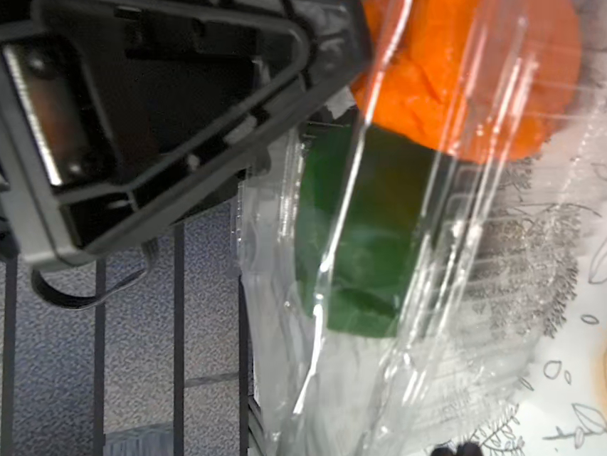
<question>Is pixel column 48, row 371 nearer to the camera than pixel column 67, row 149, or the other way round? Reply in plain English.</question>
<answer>Closer: pixel column 67, row 149</answer>
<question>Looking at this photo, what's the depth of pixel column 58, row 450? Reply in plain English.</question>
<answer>It's roughly 743 mm from the lens.</answer>
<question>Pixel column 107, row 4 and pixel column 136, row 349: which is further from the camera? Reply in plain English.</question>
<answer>Pixel column 136, row 349 sits farther back.</answer>
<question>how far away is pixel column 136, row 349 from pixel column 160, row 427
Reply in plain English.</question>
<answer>It's about 109 mm.</answer>
